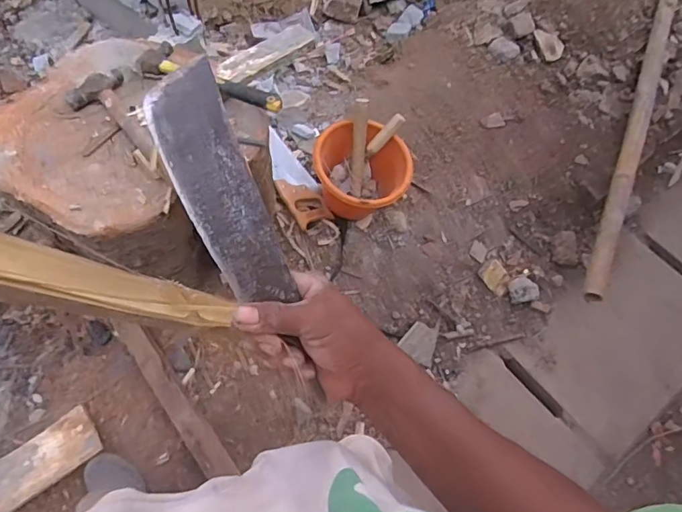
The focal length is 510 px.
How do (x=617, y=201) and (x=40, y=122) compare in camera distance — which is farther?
(x=617, y=201)

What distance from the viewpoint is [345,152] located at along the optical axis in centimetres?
136.2

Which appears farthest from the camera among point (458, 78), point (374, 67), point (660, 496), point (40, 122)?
point (374, 67)

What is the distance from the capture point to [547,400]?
1.356 m

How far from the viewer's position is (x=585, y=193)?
4.981 feet

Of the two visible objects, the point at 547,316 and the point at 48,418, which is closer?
the point at 48,418

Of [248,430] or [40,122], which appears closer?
[40,122]

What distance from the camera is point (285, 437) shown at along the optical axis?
1213mm

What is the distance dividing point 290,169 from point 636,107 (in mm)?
985

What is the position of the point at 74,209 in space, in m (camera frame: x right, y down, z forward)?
(-0.410, -0.071, 0.753)

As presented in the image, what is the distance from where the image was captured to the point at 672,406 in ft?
4.503

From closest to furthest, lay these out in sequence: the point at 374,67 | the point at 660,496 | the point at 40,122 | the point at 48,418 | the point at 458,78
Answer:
the point at 40,122 < the point at 48,418 < the point at 660,496 < the point at 458,78 < the point at 374,67

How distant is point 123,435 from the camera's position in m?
1.156

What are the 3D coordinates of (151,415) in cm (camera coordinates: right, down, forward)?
(-44.6, 37.4, 116.4)

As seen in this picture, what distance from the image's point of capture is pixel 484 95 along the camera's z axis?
4.965 feet

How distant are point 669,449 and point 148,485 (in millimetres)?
1280

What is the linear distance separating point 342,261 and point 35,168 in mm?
780

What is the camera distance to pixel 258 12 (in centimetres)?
167.1

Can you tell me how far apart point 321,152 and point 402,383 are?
3.083 ft

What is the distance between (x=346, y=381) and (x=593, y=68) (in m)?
1.549

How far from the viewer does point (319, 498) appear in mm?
322

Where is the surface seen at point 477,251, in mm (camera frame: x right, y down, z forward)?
(380, -12, 1460)

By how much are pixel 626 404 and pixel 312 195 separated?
38.77 inches
